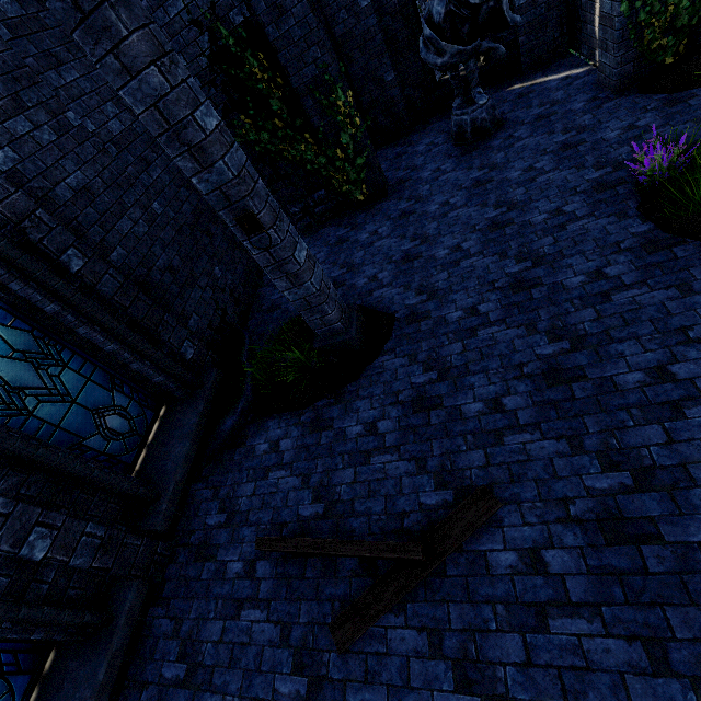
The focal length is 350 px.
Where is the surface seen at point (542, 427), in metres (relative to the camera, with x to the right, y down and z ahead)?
(1.93, 0.77, 3.52)

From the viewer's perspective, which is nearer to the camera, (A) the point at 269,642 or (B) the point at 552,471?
(B) the point at 552,471

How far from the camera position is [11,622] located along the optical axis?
3115mm

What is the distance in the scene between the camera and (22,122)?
4.44m

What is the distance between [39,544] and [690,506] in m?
5.81

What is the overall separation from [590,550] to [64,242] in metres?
6.51

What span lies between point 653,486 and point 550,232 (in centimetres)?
360

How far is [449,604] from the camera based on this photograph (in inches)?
118

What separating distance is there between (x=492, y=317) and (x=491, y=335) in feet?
1.03

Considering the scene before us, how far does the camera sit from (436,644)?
2879mm

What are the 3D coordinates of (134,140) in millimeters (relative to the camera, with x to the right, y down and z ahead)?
(-3701, -3588, 5996)

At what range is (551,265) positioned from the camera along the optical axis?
4699 millimetres

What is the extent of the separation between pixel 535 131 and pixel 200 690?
9.81 m

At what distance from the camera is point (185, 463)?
15.9 ft

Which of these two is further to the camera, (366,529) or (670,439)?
(366,529)

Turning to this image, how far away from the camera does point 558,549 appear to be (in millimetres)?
2895

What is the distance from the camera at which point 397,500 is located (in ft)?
12.3

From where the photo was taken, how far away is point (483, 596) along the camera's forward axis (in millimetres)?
2930

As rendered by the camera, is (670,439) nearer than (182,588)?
Yes

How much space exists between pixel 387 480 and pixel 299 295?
2495 millimetres

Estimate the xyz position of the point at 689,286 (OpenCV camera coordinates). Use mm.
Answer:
(3578, -676, 3699)

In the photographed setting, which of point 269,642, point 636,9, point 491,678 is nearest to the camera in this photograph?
point 491,678

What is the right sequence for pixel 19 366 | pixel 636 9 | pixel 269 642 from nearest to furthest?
1. pixel 269 642
2. pixel 19 366
3. pixel 636 9
